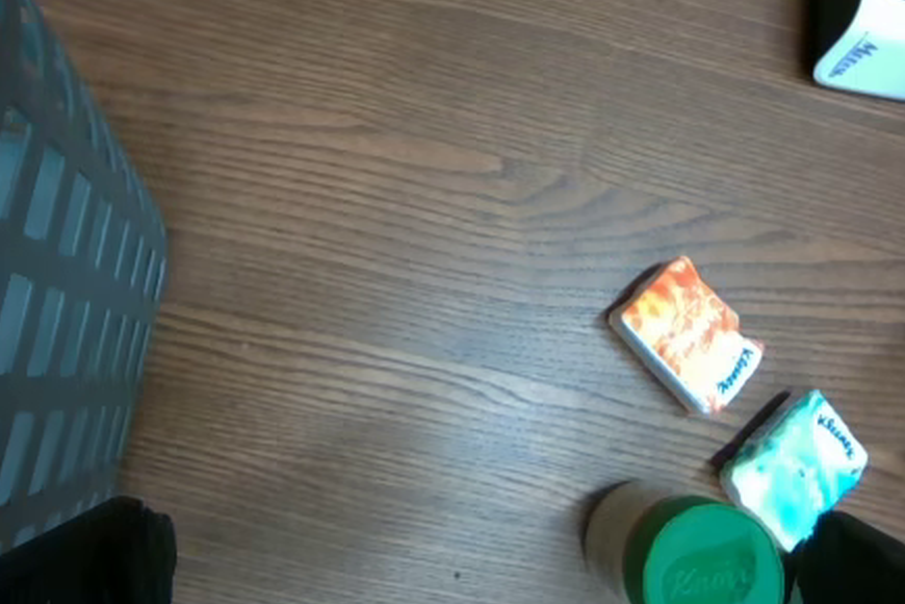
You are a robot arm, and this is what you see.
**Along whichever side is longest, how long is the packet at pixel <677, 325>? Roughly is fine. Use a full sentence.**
The true length of the packet at pixel <677, 325>, not its pixel size, is 8 centimeters.

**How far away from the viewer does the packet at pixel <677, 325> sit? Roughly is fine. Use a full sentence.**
The distance between the lens and the packet at pixel <677, 325> is 37 centimeters.

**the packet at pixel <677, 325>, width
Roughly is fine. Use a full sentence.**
The true width of the packet at pixel <677, 325> is 5 centimeters.

